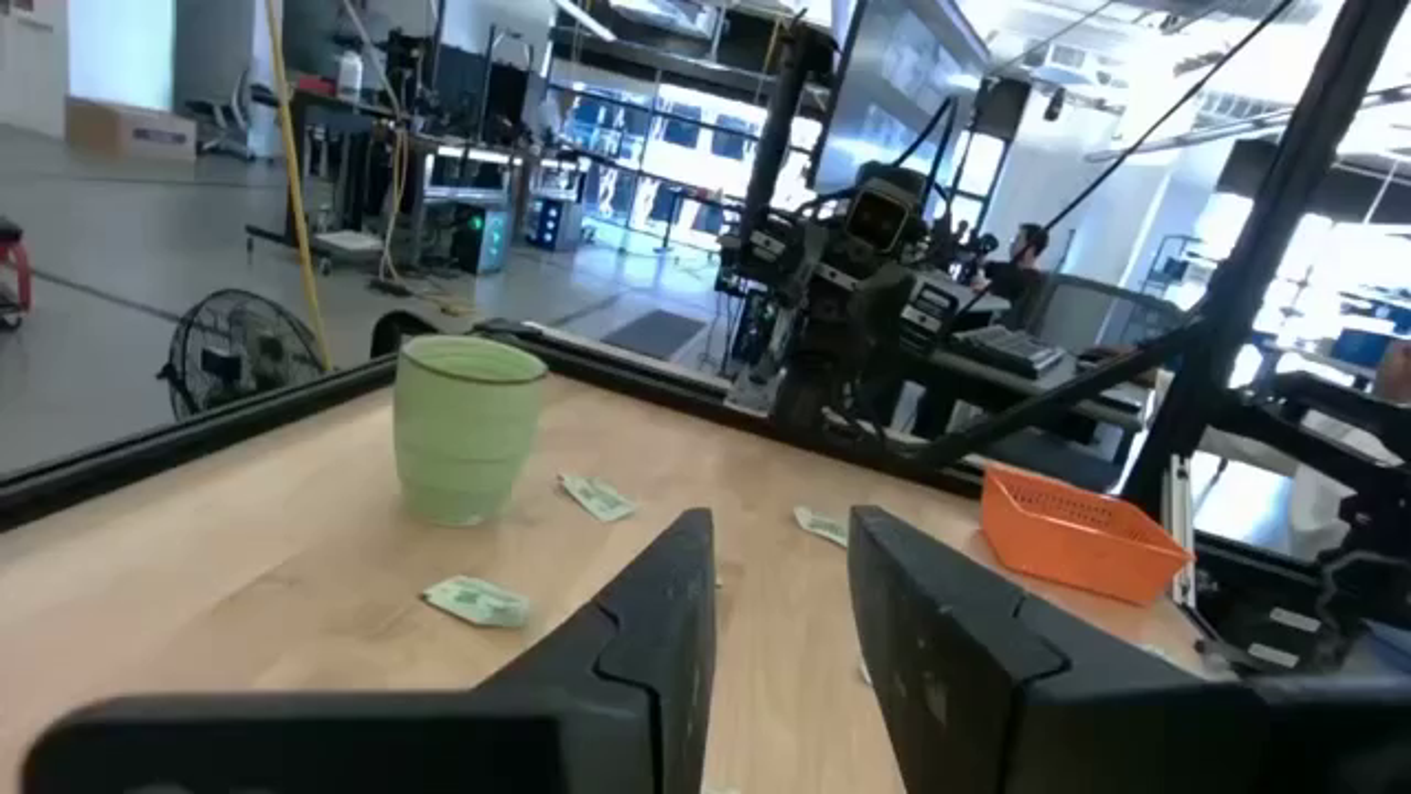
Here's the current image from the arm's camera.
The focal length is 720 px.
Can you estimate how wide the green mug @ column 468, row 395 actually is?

3.1in.

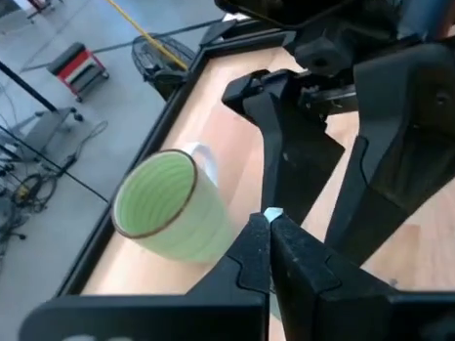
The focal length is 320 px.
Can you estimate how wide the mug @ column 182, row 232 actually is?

3.6in.

